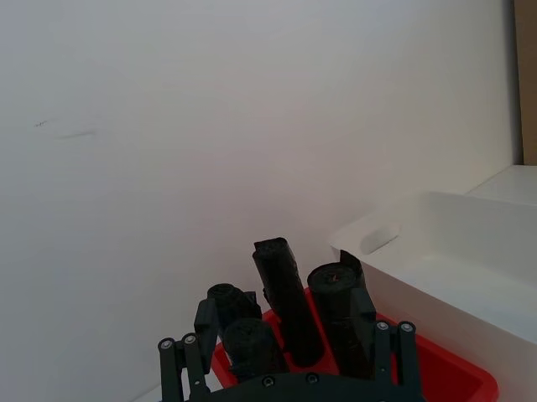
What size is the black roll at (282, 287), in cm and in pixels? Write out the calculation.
Physical size ~ 16.8 cm
Endpoints: (267, 240), (309, 366)
Size in the image = sqrt((309 - 267)**2 + (366 - 240)**2) = 133 px
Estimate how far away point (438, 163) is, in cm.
66.4
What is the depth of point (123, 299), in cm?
42.4
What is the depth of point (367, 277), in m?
0.391
